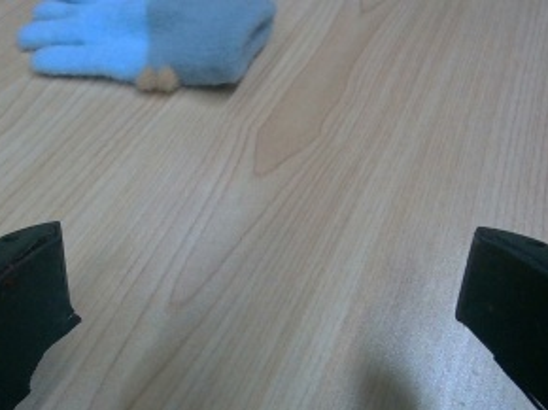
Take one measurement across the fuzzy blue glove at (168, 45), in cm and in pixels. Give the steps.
Physical size: about 12.5 cm
Opposite edges: (19, 45), (263, 45)
Apparent size = 263 - 19 = 244 px
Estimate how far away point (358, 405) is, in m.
0.107
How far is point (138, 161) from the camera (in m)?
0.161
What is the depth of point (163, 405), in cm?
10.9
